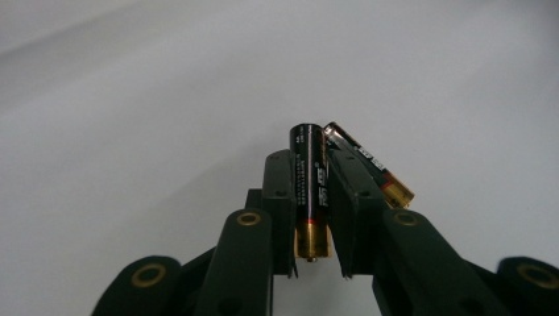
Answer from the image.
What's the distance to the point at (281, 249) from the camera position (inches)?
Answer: Maybe 3.2 inches.
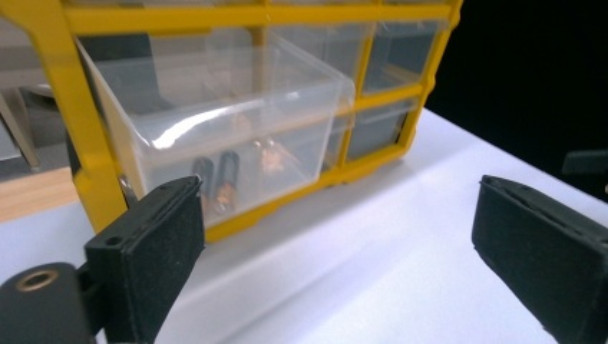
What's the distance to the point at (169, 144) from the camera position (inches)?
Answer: Maybe 4.8 inches.
